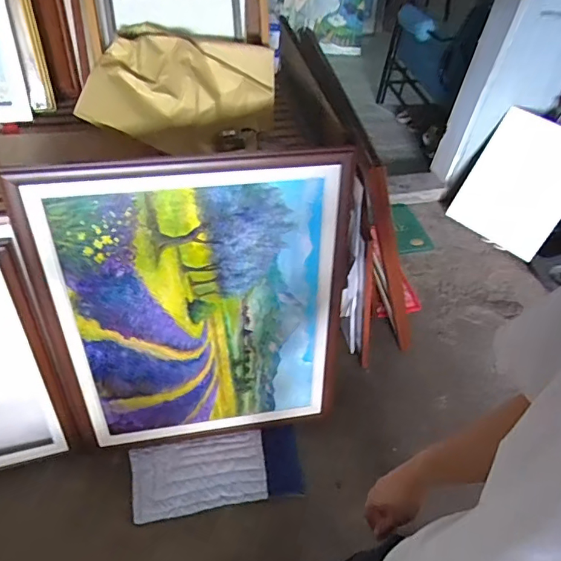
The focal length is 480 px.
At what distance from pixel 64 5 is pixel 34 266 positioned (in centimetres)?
68.0

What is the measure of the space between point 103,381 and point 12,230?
468mm

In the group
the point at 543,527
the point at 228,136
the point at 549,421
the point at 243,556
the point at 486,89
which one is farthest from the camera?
the point at 486,89

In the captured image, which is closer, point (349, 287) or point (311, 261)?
point (311, 261)

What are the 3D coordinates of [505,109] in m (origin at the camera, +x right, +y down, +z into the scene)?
(1.042, -0.793, 2.232)

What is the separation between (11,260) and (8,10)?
0.594 m

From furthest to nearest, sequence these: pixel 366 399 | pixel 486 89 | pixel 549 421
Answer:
pixel 486 89 → pixel 366 399 → pixel 549 421

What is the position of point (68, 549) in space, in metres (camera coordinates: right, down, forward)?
(-0.544, 0.690, 1.235)

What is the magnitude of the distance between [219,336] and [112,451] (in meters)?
0.487

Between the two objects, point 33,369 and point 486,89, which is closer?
point 33,369

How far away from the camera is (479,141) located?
7.402 ft

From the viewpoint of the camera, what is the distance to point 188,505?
1343 millimetres

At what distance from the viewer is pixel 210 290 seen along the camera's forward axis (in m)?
1.179

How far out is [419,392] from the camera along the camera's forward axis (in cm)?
164.9

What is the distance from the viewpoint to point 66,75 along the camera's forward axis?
125.2 centimetres

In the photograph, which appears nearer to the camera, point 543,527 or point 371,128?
point 543,527

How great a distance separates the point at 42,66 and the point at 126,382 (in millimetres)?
825

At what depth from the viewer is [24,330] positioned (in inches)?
44.37

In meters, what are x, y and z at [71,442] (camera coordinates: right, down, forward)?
(-0.589, 0.457, 1.356)

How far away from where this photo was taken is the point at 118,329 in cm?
118.6

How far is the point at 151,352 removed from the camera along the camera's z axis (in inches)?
49.11

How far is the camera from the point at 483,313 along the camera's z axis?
6.367ft

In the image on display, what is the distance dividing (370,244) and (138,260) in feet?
1.956
